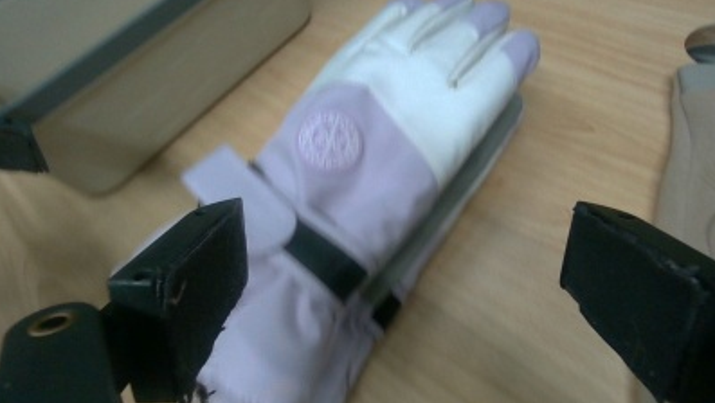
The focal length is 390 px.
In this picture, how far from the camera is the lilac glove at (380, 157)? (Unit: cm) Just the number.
16.8
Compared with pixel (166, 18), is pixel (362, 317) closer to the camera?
yes
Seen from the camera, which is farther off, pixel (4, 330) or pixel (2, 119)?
pixel (4, 330)
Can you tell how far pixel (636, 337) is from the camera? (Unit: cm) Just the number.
7.0
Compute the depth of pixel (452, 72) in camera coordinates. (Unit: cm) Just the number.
18.0
